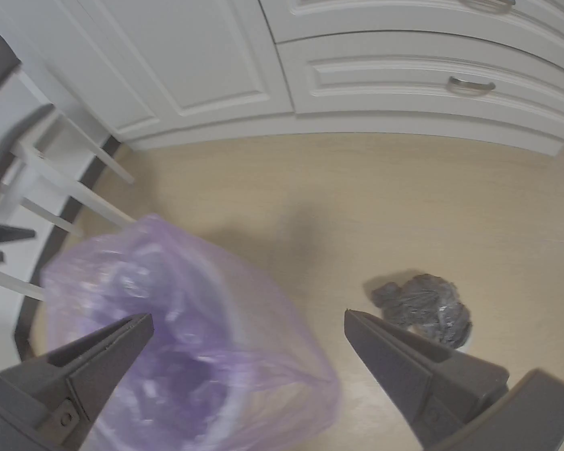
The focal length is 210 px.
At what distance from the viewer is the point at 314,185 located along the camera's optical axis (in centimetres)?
48.4

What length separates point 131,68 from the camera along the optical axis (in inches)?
15.14

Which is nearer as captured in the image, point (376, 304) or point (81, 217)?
point (376, 304)

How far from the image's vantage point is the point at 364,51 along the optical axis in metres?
0.313

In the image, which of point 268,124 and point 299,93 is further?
point 268,124

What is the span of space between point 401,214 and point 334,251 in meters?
0.158

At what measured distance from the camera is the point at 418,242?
37.3 centimetres

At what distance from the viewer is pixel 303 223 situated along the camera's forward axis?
44.9 centimetres

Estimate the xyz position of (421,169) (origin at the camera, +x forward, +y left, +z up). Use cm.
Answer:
(43.3, -32.3, 12.0)

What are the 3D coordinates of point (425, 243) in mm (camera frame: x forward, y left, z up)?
(368, -274, -36)

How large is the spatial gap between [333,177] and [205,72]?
1.316 ft

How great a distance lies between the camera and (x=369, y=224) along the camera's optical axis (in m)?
0.413

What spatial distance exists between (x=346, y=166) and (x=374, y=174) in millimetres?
67

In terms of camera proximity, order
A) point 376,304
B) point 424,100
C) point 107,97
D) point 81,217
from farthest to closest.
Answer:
point 81,217
point 107,97
point 424,100
point 376,304

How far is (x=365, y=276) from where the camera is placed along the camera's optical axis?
0.372 m

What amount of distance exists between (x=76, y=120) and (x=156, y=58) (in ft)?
2.340

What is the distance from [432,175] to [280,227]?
364 mm

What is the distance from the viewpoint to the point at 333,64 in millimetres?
353

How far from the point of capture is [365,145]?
1.629ft

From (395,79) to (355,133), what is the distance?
183 mm

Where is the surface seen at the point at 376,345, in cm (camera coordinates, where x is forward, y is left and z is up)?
(7.4, -3.8, -4.6)

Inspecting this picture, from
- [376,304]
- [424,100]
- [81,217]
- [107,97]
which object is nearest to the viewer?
[376,304]

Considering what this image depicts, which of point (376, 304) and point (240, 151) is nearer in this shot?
point (376, 304)
